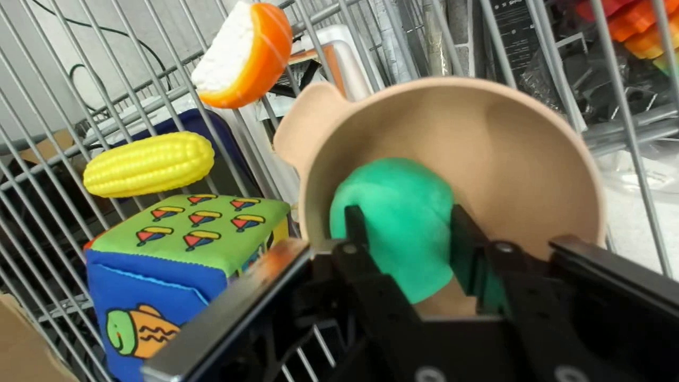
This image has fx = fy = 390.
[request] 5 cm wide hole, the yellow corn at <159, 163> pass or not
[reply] Yes
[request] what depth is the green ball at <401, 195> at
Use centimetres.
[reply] 15.8 cm
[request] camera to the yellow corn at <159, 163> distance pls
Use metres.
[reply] 0.211 m
